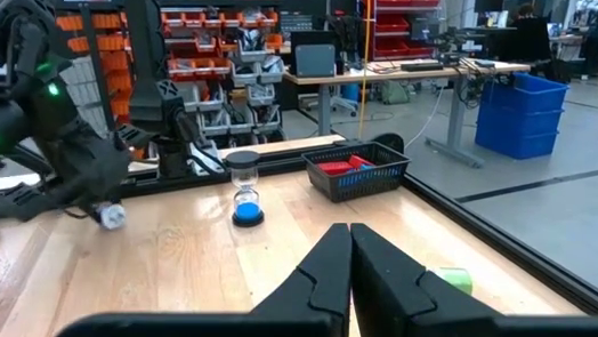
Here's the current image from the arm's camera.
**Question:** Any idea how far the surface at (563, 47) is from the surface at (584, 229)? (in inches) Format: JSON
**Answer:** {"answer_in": 171.1}

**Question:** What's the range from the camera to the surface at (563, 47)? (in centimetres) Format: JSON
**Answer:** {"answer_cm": 511.7}

